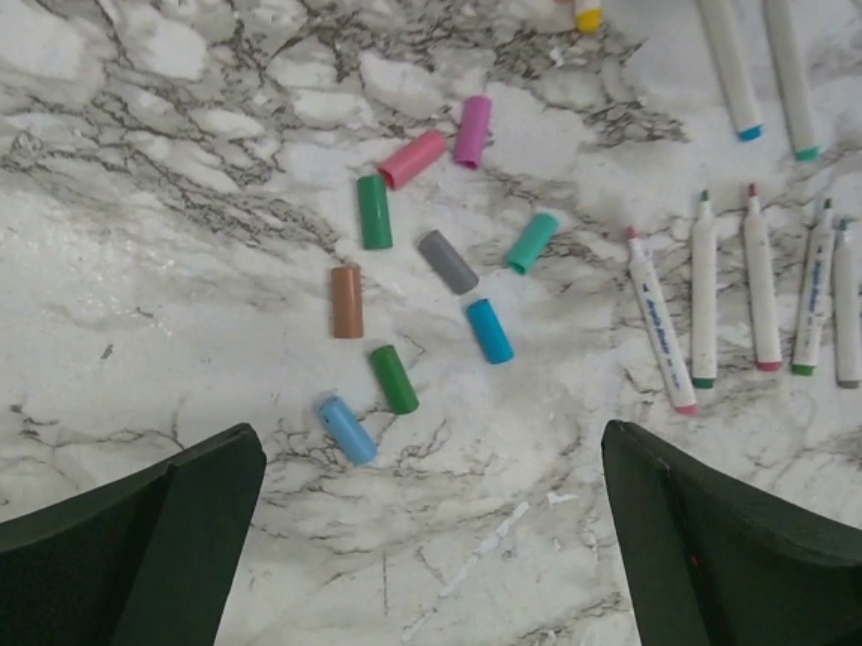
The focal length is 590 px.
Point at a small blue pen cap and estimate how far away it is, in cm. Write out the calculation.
Location: (350, 435)
Edges: (324, 402), (369, 461)
Size in the image = sqrt((369 - 324)^2 + (461 - 402)^2) = 74 px
True size: about 3.3 cm
Distance = focal length * true size / size in the image = 590 * 3.3 / 74 = 26.3 cm
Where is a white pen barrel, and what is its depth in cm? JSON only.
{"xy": [792, 72], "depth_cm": 34.8}
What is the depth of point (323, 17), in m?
0.242
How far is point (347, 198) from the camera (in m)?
0.253
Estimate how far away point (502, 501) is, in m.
0.298
